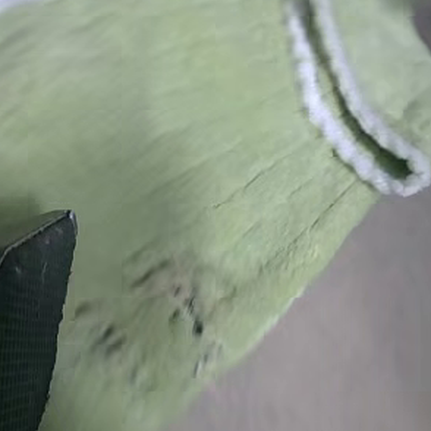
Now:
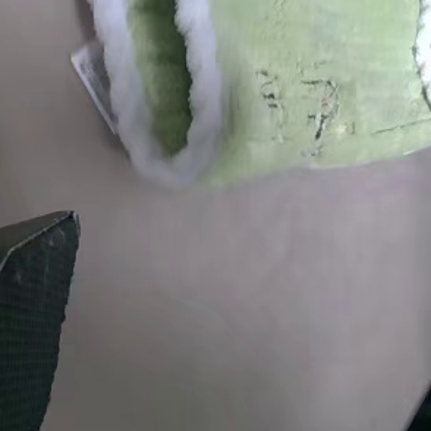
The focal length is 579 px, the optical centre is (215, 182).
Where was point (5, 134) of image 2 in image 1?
out of view
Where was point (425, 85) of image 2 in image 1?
[334, 146]
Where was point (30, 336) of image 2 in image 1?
on the gripper
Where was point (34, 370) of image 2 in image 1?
on the gripper
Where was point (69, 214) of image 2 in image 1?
on the gripper
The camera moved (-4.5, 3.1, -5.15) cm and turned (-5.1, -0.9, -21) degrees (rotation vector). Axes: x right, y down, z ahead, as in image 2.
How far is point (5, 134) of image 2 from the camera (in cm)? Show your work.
Same point in image 1: out of view, so can't triangulate
Depth ≈ 12.7 cm
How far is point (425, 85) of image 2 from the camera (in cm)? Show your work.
Same point in image 1: (334, 146)
Lens distortion: small
With the camera's turn undone = (334, 146) rotated by (5.1, 0.9, 21) degrees = (359, 142)
Disparity in x = 359 − 425 = -66 px
Pixels from centre = 359 − 215 = 144 px
Depth = (focal length × move right − pixels from centre × move ahead) / disparity = (579 × (-4.5) − 144 × (-5.15)) / (-66) = (-2605.5 − (-741.6)) / (-66) = -1863.9 / (-66) = 28.2 cm
